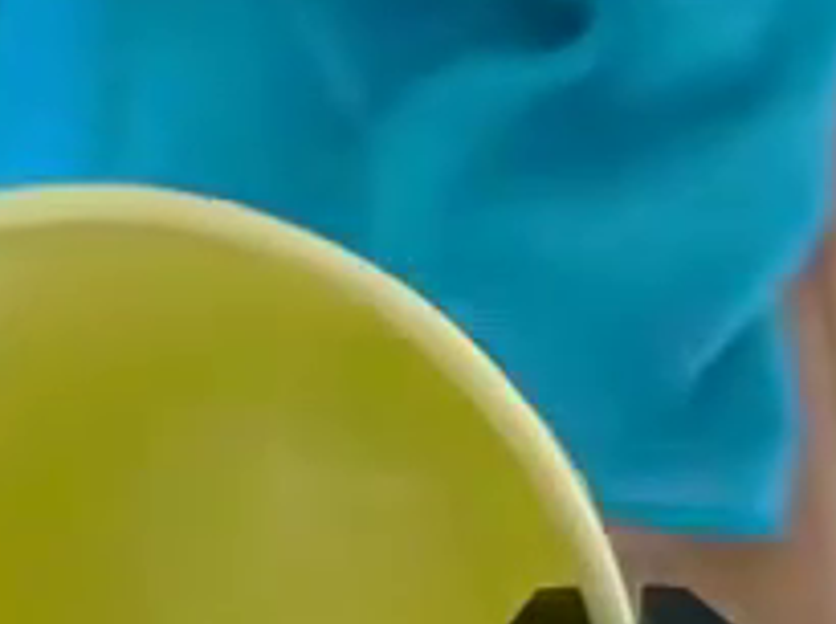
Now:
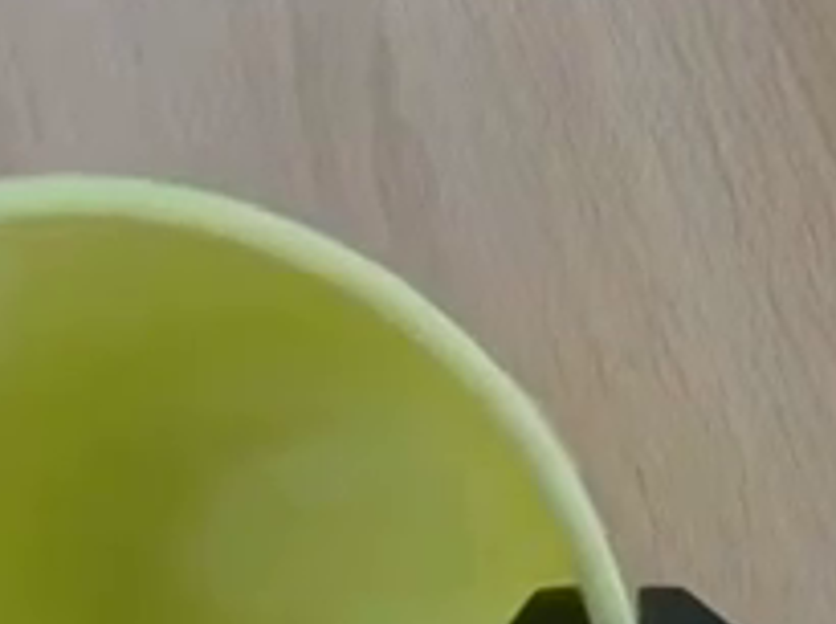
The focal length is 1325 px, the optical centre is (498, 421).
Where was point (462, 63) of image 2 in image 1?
out of view
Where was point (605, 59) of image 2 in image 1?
out of view
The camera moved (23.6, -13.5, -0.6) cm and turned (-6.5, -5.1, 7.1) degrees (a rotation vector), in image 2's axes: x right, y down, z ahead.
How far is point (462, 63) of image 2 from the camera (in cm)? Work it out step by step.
In image 1: out of view, so can't triangulate
Depth ≈ 18.4 cm
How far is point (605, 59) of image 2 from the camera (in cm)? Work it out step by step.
In image 1: out of view, so can't triangulate
Depth ≈ 18.3 cm
